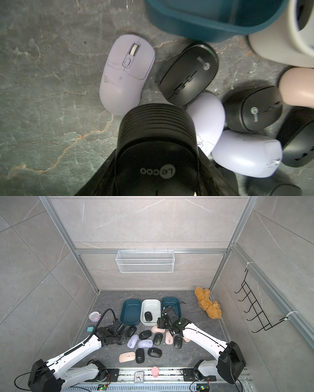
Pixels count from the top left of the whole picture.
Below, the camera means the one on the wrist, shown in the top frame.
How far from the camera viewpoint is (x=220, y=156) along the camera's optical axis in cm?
17.1

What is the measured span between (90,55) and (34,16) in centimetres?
9.3

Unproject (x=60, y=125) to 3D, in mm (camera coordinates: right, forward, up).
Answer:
(-150, 171, -46)

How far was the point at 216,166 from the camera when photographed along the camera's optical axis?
0.617ft

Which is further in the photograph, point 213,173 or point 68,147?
point 68,147

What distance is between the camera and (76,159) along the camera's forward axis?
0.577 ft

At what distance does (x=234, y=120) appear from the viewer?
16.4 cm

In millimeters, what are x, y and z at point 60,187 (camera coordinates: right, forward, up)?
(-155, 177, -141)

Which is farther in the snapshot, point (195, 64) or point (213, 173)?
point (195, 64)

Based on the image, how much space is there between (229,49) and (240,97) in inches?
2.96

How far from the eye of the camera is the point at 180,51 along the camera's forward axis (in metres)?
0.175

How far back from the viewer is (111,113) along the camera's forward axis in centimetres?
17.5

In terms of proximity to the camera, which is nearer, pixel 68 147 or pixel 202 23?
pixel 202 23

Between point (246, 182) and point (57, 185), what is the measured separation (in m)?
0.322

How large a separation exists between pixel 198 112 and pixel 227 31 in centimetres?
9.7

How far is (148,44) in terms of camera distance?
154 mm

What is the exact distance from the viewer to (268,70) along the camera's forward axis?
0.186 m
